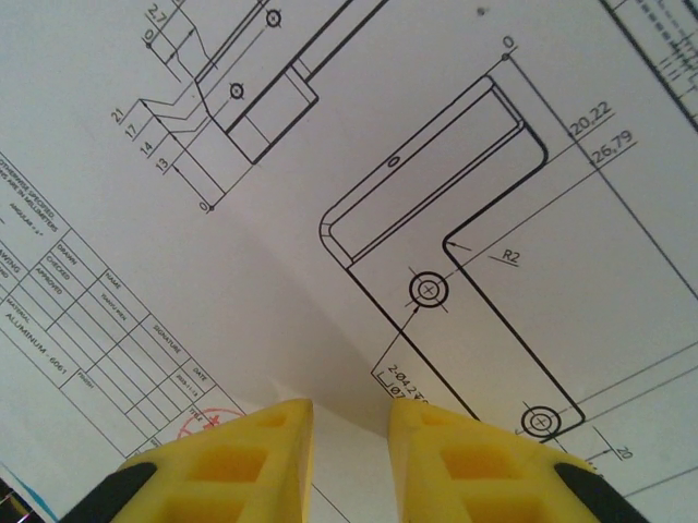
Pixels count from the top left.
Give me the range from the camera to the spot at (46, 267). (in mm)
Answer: 100 mm
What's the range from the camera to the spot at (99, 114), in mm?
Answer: 87 mm
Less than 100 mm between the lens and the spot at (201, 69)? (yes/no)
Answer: Yes
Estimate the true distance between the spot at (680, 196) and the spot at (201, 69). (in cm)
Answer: 8.6 cm
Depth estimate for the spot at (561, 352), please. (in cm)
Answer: 8.1 cm
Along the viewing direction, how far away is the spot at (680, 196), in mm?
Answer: 68 mm
